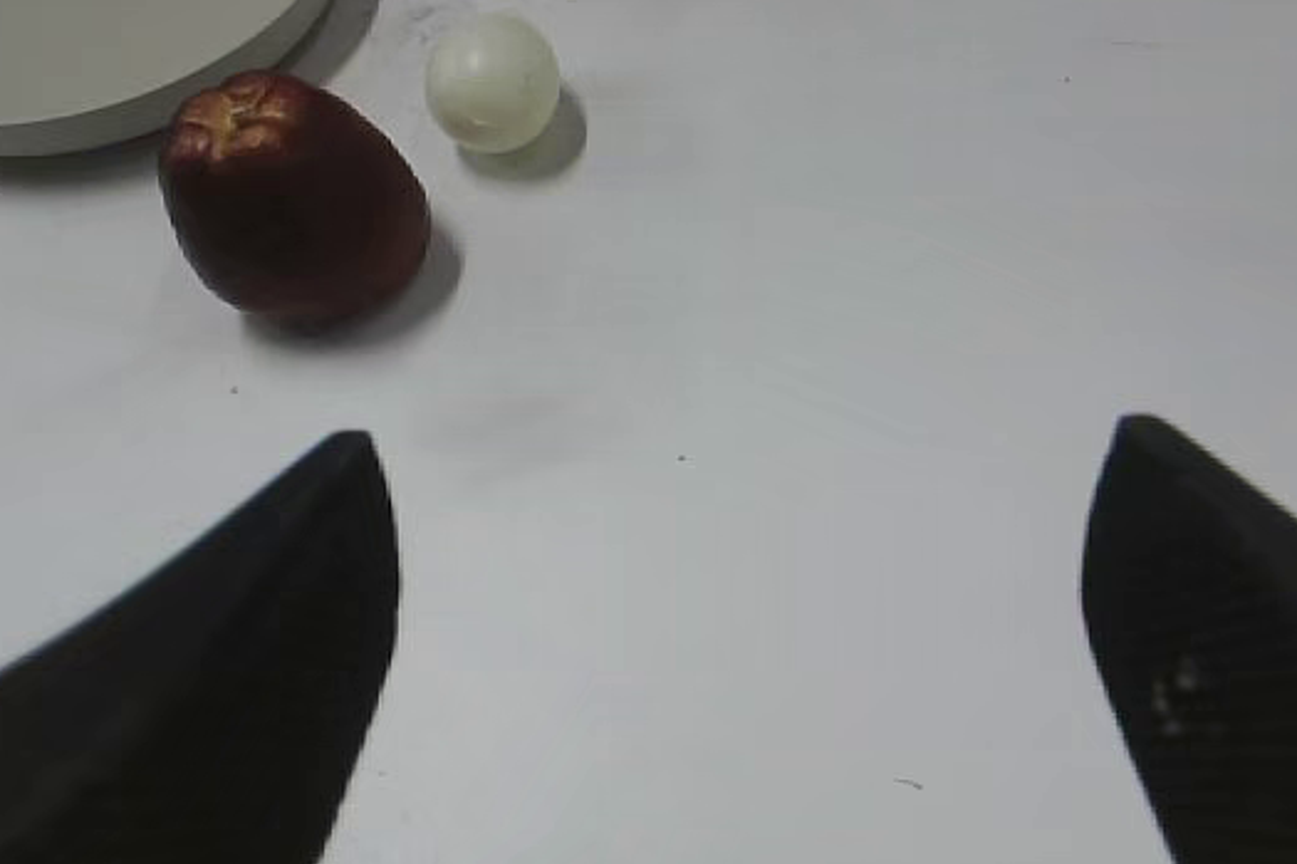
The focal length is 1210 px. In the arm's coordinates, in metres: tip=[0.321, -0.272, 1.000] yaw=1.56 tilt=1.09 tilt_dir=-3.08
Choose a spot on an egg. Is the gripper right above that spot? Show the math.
Egg: pixel (493, 82)
Spot straight below the gripper: below the image
Gap right in the image ≈ -0.101 m
Gap up in the image ≈ 0.244 m
Image right, in the arm's axes = (cos(yaw), sin(yaw)) = (cos(1.56), sin(1.56)) = (0.011, 1.000)
Image up, in the arm's axes = (-sin(yaw), cos(yaw)) = (-1.000, 0.011)
Move = gap right × image right + gap up × image up = -0.101 × (0.011, 1.000) + 0.244 × (-1.000, 0.011) = (-0.245, -0.098) m
New position = tip + move = (0.321, -0.272) + (-0.245, -0.098) = (0.076, -0.370) m
Length of the move = √((-0.245)² + (-0.098)²) = 0.264 m
Lined up (within 0.02 m)? 0.264 ≥ 0.02, so no
